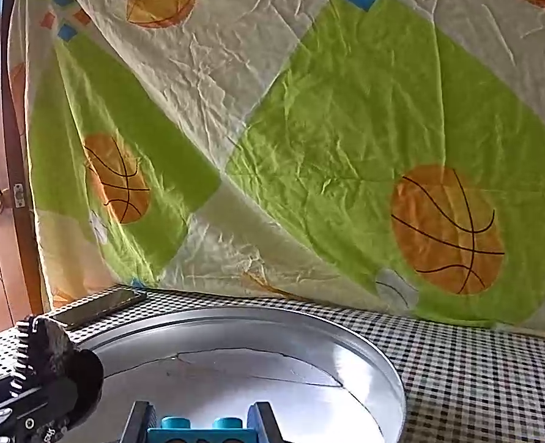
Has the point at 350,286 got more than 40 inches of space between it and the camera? No.
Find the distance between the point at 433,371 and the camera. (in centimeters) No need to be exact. 35 centimeters.
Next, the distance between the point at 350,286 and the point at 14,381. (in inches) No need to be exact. 18 inches.
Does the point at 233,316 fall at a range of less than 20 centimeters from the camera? No.
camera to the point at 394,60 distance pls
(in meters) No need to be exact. 0.43 meters.
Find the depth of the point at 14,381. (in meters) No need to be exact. 0.15 meters.
